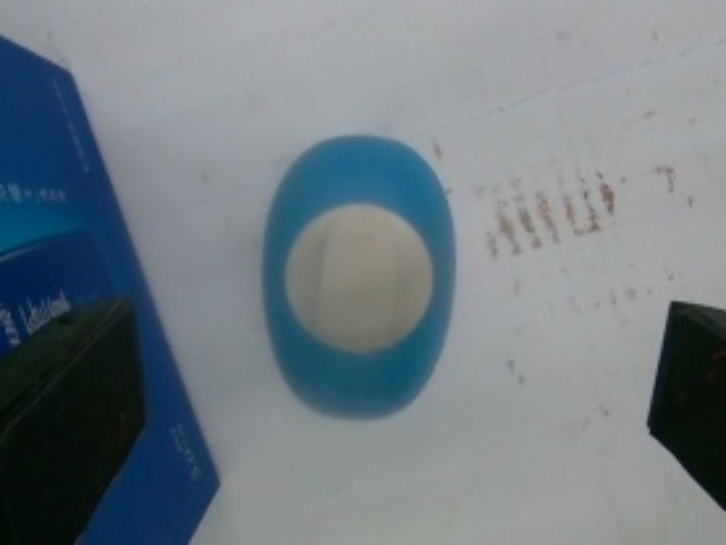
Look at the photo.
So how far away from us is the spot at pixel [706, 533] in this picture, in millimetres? around 339 mm
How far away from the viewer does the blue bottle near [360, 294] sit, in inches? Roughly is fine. around 5 in
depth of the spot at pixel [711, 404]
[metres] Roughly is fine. around 0.08 m
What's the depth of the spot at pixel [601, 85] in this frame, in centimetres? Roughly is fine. around 30 cm
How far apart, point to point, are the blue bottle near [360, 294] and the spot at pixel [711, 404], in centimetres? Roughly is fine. around 7 cm
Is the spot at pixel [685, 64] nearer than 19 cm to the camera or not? no
